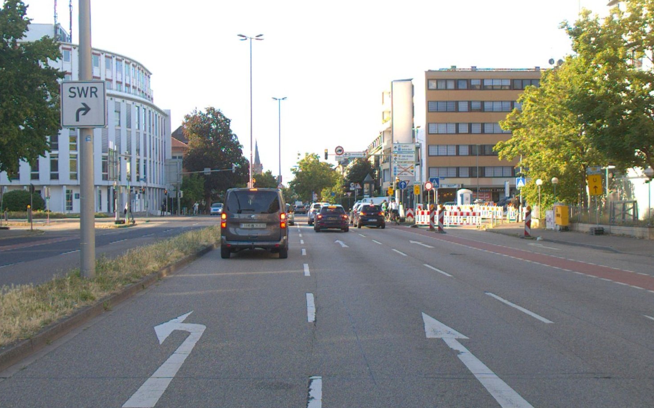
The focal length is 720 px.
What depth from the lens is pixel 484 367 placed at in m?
6.89

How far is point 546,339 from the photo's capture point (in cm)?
842

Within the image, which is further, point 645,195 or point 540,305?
point 645,195

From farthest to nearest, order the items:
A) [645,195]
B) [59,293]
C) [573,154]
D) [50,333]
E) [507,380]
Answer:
[645,195], [573,154], [59,293], [50,333], [507,380]

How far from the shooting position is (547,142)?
1523 inches

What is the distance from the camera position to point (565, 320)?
32.0ft

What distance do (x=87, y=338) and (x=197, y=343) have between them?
4.30 feet

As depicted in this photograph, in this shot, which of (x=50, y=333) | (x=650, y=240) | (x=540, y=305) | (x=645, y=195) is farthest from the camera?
(x=645, y=195)

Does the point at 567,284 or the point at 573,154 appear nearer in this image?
the point at 567,284

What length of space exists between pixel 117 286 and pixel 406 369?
6.22 meters

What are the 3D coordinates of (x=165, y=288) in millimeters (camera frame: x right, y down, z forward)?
(-2872, 1443, 12762)

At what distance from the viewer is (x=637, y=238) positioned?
29.7 meters

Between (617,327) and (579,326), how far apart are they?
2.04ft

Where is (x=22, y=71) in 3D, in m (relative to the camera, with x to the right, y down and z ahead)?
(-19.33, -8.06, 45.24)

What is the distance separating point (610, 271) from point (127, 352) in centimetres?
1292

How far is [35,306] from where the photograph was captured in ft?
28.8

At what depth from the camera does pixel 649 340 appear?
27.5 ft

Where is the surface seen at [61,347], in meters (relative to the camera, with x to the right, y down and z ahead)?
(-2.85, 1.47, 7.67)

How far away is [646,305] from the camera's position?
37.1 ft

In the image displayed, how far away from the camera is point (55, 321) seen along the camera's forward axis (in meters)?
8.36

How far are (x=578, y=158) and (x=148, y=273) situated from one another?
105 feet

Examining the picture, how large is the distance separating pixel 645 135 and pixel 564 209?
30.1 feet

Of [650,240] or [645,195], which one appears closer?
[650,240]
